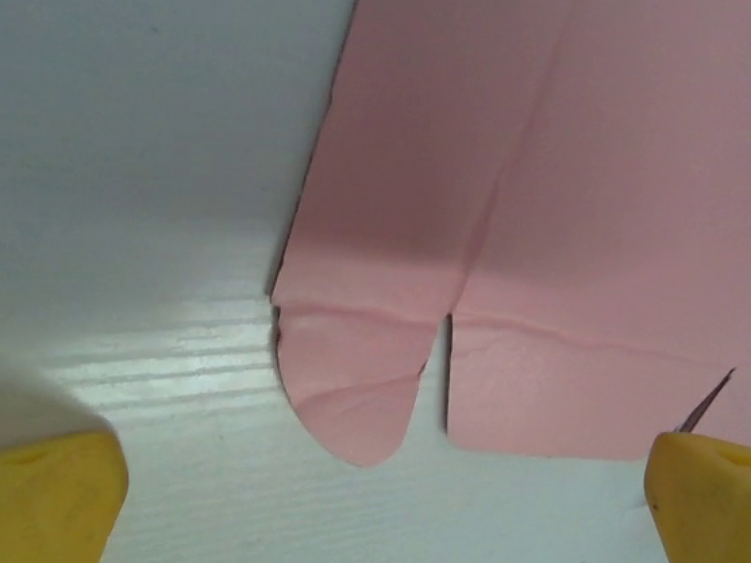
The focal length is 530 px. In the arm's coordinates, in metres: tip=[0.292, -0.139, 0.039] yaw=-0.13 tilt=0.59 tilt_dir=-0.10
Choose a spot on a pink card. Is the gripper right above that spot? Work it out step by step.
Pink card: at (563, 158)
Where the gripper would land: (327, 384)
Gap right in the image ≈ 0.061 m
Gap up in the image ≈ 0.040 m
Image right, in the arm's axes = (cos(yaw), sin(yaw)) = (cos(-0.13), sin(-0.13)) = (0.992, -0.130)
Image up, in the arm's axes = (-sin(yaw), cos(yaw)) = (0.130, 0.992)
Move = gap right * image right + gap up * image up = 0.061 * (0.992, -0.130) + 0.040 * (0.130, 0.992) = (0.066, 0.032) m
New position = tip + move = (0.292, -0.139) + (0.066, 0.032) = (0.358, -0.107) m
Distance to move = sqrt(0.066^2 + 0.032^2) = 0.073 m
Lined up (within 0.02 m)? 0.073 >= 0.02, so no
